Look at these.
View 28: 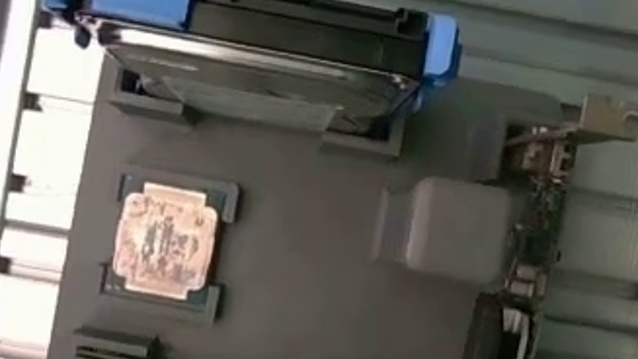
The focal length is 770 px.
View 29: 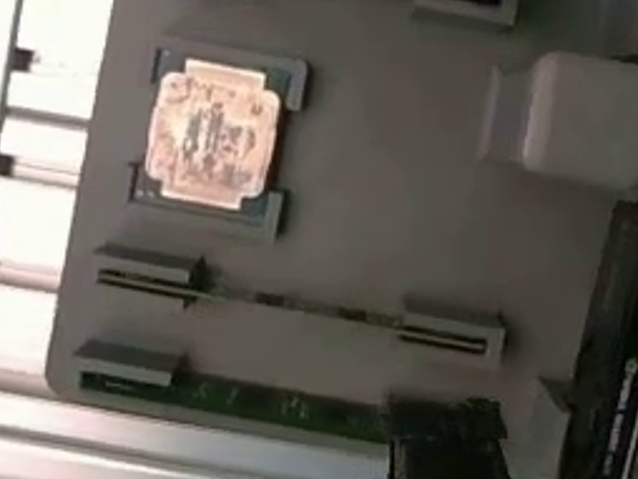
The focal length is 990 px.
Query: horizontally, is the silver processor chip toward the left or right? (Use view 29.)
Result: Left.
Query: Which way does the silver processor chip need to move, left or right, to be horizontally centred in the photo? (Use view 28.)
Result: Right.
